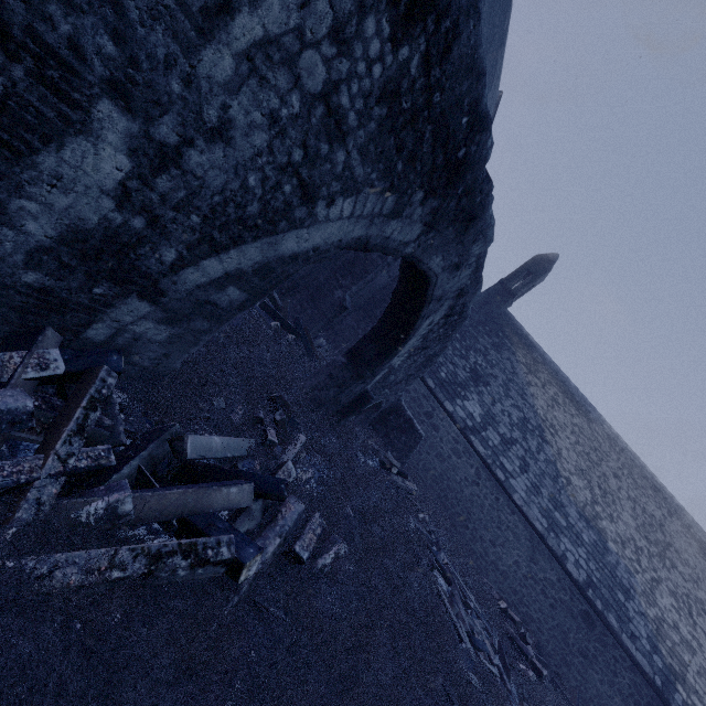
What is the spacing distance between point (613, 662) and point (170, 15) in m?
17.8

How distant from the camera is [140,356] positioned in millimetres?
3406

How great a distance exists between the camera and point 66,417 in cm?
244

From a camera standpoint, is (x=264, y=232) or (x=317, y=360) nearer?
(x=264, y=232)

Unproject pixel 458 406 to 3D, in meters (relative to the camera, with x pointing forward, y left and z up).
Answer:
(14.20, -4.24, -2.15)

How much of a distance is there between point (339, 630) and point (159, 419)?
110 inches

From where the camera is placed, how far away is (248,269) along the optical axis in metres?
3.26

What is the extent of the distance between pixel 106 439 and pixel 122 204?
6.49 ft

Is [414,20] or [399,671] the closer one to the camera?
[414,20]

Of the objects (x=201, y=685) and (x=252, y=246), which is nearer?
(x=201, y=685)

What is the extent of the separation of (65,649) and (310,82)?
351cm

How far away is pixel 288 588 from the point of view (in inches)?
137

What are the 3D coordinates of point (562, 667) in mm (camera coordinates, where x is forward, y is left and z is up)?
(11734, -6949, -10469)

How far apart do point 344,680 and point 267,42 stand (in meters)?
5.08

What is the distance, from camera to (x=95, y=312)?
8.91ft

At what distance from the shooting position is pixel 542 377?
58.7ft

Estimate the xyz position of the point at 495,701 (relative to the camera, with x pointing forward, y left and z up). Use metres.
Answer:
(6.07, -2.46, -5.99)

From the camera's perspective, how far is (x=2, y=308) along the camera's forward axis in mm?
2279

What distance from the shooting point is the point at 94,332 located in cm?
289

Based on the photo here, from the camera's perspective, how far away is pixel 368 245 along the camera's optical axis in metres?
4.00

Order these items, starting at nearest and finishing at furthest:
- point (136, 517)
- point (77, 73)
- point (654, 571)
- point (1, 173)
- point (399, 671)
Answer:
point (77, 73) < point (1, 173) < point (136, 517) < point (399, 671) < point (654, 571)

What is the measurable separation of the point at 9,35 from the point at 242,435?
3857 mm

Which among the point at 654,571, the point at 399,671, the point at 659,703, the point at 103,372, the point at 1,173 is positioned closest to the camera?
the point at 1,173
